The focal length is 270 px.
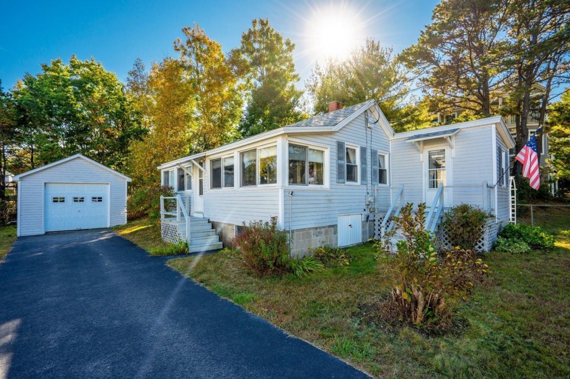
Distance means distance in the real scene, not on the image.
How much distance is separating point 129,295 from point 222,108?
680 inches

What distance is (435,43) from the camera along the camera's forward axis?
1705cm

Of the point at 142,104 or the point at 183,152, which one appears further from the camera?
the point at 142,104

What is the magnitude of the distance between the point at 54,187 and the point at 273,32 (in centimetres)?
1945

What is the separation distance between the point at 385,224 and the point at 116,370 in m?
8.13

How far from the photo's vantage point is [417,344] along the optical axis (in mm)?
3453

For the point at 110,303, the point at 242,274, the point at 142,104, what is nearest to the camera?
the point at 110,303

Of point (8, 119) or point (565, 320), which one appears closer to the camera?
point (565, 320)

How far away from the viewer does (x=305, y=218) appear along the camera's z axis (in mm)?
7926

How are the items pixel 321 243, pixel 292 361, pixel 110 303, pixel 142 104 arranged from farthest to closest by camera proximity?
pixel 142 104, pixel 321 243, pixel 110 303, pixel 292 361

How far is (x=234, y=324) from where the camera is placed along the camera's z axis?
165 inches

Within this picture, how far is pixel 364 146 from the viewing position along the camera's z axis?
33.3ft

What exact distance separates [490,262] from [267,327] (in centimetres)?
677

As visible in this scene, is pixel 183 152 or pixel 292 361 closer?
pixel 292 361

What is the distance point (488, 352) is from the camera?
3.29 m

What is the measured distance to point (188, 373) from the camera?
3.01m

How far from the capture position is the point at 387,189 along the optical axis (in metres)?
11.2

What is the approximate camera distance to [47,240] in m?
12.4

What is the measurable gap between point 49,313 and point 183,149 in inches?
551

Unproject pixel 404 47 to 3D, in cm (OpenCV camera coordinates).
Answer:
(805, -958, 1794)

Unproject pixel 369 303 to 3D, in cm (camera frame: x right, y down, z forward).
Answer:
(152, 206, 479)

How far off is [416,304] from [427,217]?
4.94 meters

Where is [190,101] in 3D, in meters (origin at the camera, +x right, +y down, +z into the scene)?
(-6.79, -6.32, 19.03)
